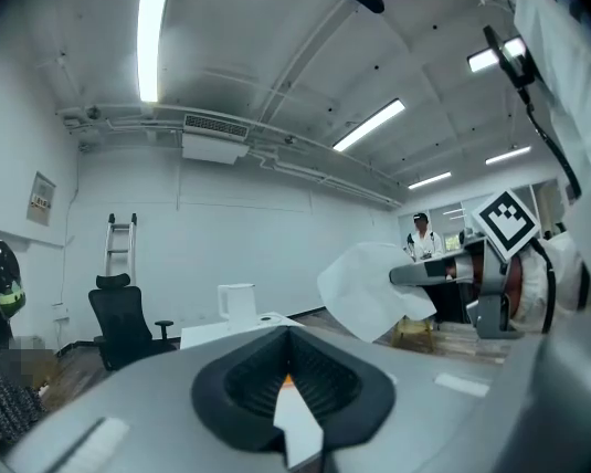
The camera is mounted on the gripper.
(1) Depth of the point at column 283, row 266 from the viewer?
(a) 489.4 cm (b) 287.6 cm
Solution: b
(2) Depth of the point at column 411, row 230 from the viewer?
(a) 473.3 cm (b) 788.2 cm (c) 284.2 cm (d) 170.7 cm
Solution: a
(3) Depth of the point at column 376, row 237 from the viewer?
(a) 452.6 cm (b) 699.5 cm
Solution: a
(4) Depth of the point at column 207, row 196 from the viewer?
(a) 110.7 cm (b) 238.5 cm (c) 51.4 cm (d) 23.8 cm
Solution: b
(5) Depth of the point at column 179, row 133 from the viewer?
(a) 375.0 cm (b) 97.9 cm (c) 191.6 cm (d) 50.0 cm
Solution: c
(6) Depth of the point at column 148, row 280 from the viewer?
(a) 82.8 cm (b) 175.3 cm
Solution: b
